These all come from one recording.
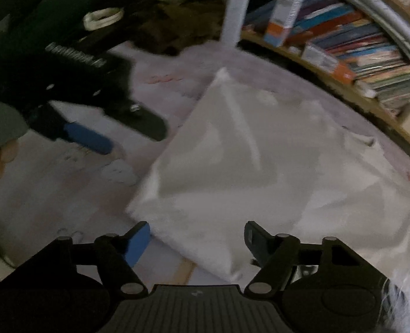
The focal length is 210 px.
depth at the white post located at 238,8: 15.8 inches.
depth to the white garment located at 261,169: 10.2 inches.
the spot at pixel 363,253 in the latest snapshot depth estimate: 8.4 inches.
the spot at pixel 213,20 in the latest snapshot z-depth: 16.7 inches.
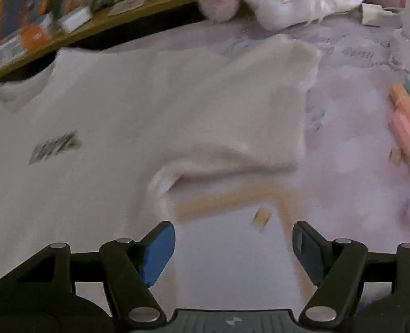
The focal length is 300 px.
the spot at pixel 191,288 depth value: 7.8 inches.
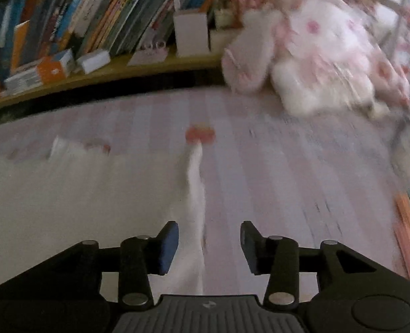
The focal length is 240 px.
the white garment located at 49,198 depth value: 10.0 inches.
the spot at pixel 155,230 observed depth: 8.7 inches.
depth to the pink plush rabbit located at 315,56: 10.4 inches.
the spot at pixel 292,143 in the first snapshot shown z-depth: 11.8 inches.
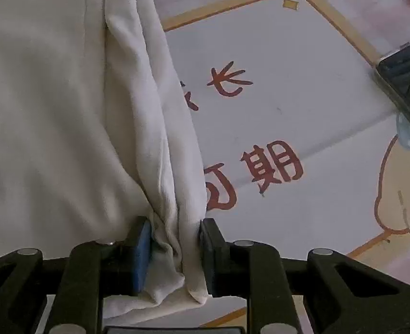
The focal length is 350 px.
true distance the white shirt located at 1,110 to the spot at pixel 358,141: 8.2 inches.
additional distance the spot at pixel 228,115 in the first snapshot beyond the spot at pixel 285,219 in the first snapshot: 3.3 inches.
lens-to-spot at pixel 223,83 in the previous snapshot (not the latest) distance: 15.0 inches.
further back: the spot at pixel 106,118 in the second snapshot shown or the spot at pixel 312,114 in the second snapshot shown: The spot at pixel 106,118 in the second snapshot shown.
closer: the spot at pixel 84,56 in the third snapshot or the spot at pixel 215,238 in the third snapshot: The spot at pixel 215,238 in the third snapshot.
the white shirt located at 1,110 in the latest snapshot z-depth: 7.4 inches.
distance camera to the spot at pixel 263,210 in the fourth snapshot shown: 6.8 inches.
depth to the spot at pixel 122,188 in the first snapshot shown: 8.4 inches.
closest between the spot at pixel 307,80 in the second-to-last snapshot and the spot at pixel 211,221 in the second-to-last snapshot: The spot at pixel 211,221 in the second-to-last snapshot.
